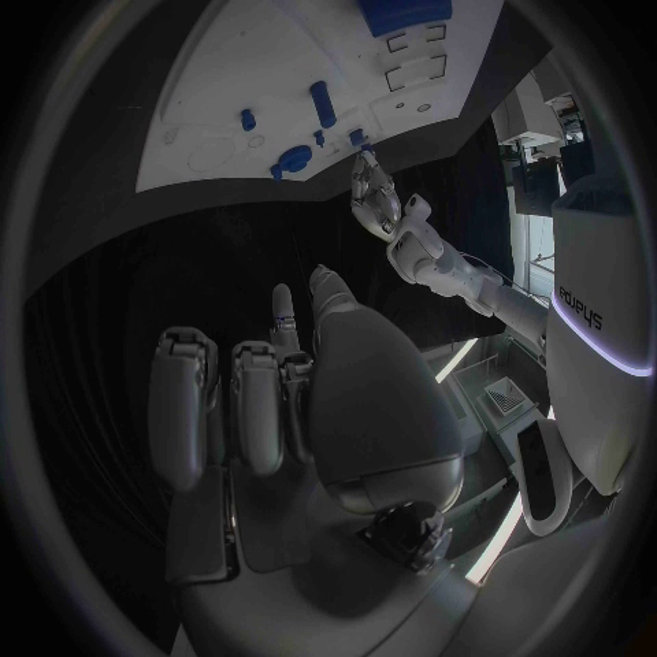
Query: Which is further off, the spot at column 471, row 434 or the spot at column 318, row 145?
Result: The spot at column 471, row 434
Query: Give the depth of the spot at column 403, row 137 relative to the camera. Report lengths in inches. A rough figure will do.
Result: 12 inches
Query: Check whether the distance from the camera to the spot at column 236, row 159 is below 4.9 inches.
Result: Nope
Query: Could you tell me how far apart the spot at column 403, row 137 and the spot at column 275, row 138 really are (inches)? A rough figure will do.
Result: 12 inches
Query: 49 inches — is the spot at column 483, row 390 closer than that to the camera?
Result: Nope
